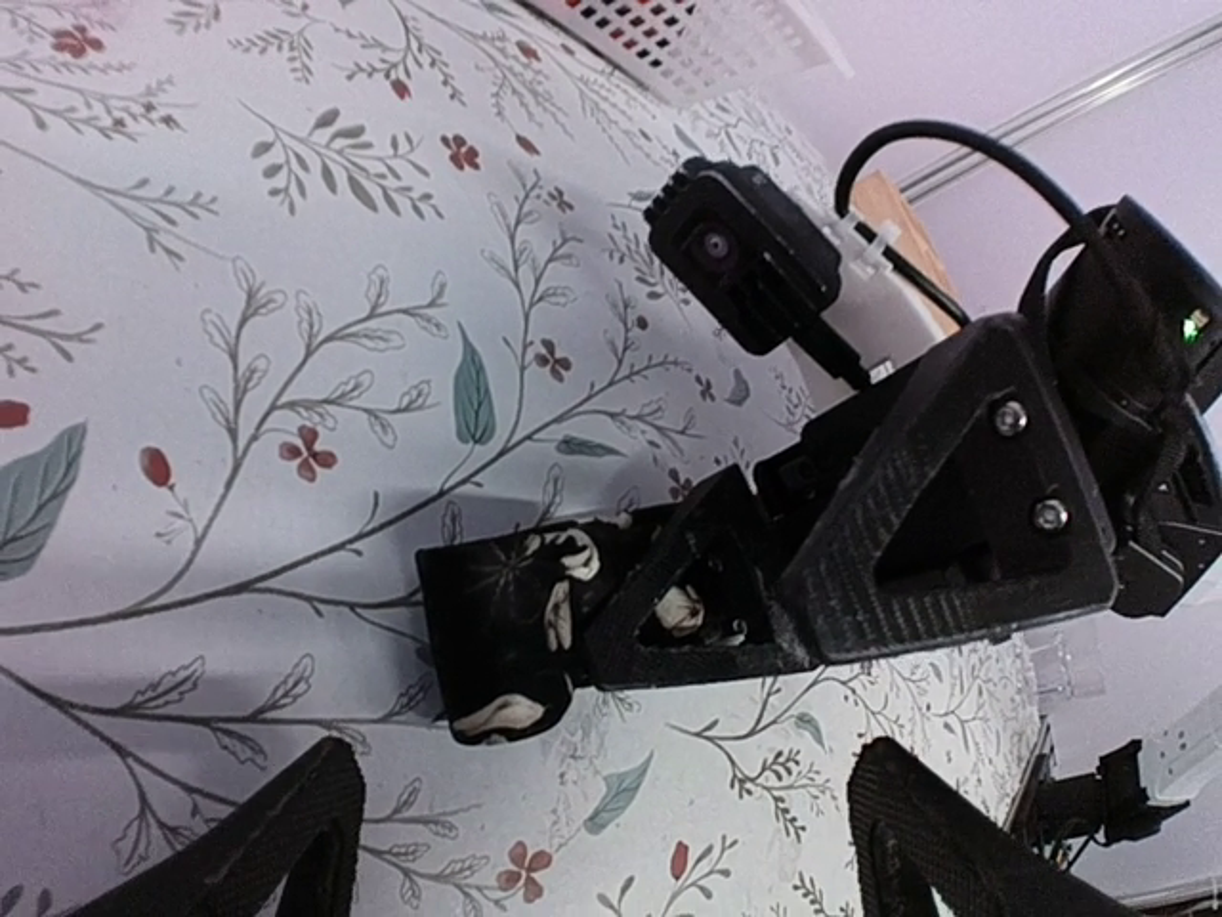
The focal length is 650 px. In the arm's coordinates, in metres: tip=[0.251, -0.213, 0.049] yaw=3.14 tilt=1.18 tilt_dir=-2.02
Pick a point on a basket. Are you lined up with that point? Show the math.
Basket: pixel (694, 48)
Going straight down, the gripper lands at: (446, 778)
Offset right in the picture ~ 0.060 m
Offset up in the picture ~ 0.332 m
Picture right, in the arm's axes = (cos(yaw), sin(yaw)) = (cos(3.14), sin(3.14)) = (-1.000, 0.002)
Picture up, in the arm's axes = (-sin(yaw), cos(yaw)) = (-0.002, -1.000)
Move = offset right * picture right + offset up * picture up = 0.060 * (-1.000, 0.002) + 0.332 * (-0.002, -1.000) = (-0.061, -0.332) m
Target = tip + move = (0.251, -0.213) + (-0.061, -0.332) = (0.190, -0.545) m
Length of the move = sqrt((-0.061)**2 + (-0.332)**2) = 0.338 m
Lined up (within 0.02 m)? 0.338 >= 0.02, so no
